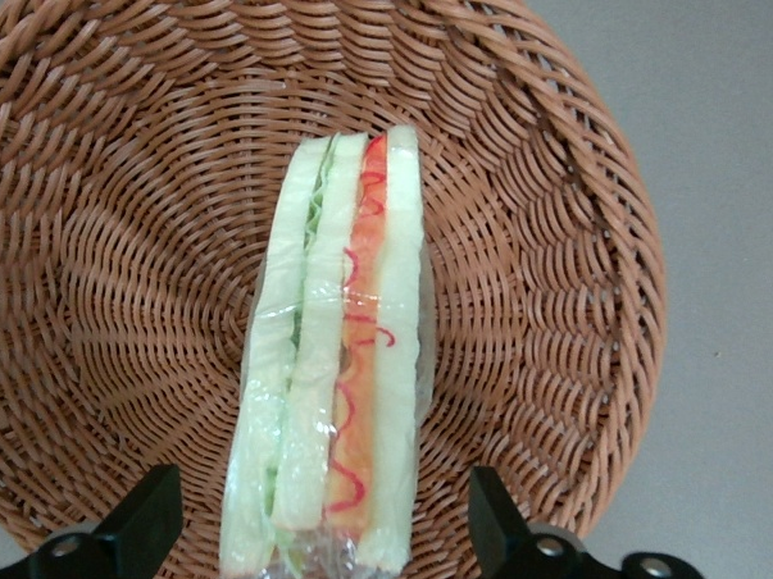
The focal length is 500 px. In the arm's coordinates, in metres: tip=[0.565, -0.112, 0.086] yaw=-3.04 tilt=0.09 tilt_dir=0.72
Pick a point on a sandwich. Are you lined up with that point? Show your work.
Sandwich: pixel (332, 372)
Where the gripper would land: (329, 473)
Gap right in the picture ≈ 0.005 m
Gap up in the picture ≈ 0.042 m
Picture right, in the arm's axes = (cos(yaw), sin(yaw)) = (cos(-3.04), sin(-3.04)) = (-0.995, -0.101)
Picture up, in the arm's axes = (-sin(yaw), cos(yaw)) = (0.101, -0.995)
Move = gap right × picture right + gap up × picture up = 0.005 × (-0.995, -0.101) + 0.042 × (0.101, -0.995) = (-0.001, -0.042) m
Goal = tip + move = (0.565, -0.112) + (-0.001, -0.042) = (0.564, -0.154) m
Distance to move = √((-0.001)² + (-0.042)²) = 0.042 m
Lined up (within 0.02 m)? 0.042 ≥ 0.02, so no
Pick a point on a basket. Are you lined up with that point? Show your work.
Basket: pixel (108, 256)
Where the gripper would land: (329, 473)
Gap right in the picture ≈ -0.111 m
Gap up in the picture ≈ 0.065 m
Picture right, in the arm's axes = (cos(yaw), sin(yaw)) = (cos(-3.04), sin(-3.04)) = (-0.995, -0.101)
Picture up, in the arm's axes = (-sin(yaw), cos(yaw)) = (0.101, -0.995)
Move = gap right × picture right + gap up × picture up = -0.111 × (-0.995, -0.101) + 0.065 × (0.101, -0.995) = (0.117, -0.053) m
Goal = tip + move = (0.565, -0.112) + (0.117, -0.053) = (0.682, -0.165) m
Distance to move = √(0.117² + (-0.053)²) = 0.128 m
Lined up (within 0.02 m)? 0.128 ≥ 0.02, so no
